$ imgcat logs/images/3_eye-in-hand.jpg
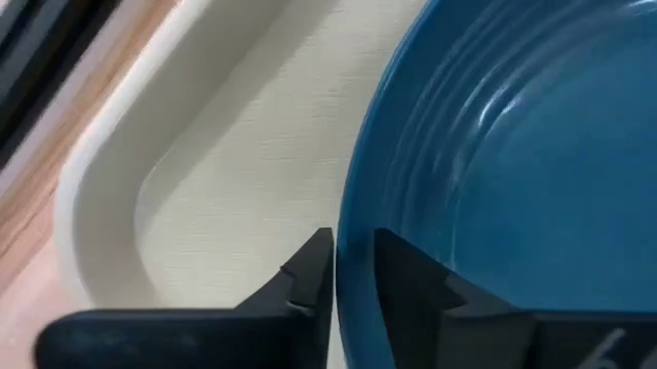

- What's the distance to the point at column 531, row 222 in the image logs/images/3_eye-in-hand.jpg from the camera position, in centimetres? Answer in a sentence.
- Its depth is about 13.0 cm.
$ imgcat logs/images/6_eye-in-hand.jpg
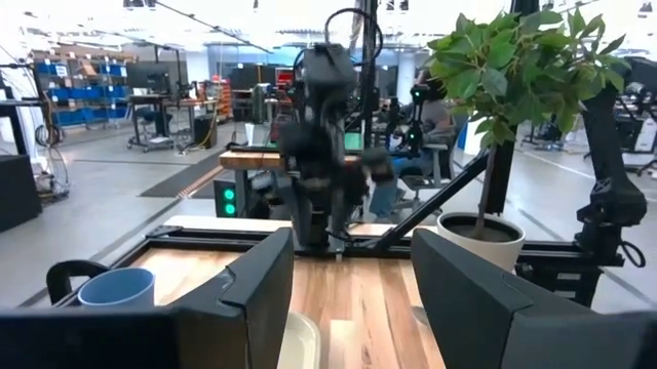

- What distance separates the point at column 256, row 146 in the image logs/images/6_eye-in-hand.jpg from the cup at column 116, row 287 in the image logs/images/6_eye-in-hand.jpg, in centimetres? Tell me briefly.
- Estimated: 149.9 cm.
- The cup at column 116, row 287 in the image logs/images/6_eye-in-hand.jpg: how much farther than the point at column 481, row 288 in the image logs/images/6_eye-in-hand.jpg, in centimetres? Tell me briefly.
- Something like 36.1 cm.
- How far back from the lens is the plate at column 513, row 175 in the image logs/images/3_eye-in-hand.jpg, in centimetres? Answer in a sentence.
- It's about 13.0 cm away.
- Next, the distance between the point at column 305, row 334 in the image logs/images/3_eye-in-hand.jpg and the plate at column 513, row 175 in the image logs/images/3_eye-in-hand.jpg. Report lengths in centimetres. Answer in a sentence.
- It's about 11.5 cm.
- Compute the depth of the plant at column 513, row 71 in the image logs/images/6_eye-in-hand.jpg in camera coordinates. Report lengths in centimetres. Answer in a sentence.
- The plant at column 513, row 71 in the image logs/images/6_eye-in-hand.jpg sits about 42.3 cm away.
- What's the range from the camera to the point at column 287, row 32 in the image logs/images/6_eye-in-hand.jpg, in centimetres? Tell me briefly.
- Maybe 486.4 cm.
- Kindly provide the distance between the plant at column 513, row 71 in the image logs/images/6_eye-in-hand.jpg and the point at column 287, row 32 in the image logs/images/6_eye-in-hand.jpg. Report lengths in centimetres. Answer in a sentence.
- I'd say 499.8 cm.
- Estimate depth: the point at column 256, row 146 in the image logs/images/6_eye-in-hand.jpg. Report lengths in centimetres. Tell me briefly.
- 187.6 cm.
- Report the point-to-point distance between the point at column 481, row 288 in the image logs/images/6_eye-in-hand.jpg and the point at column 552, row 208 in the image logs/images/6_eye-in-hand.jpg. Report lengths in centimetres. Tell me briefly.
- 387.0 cm
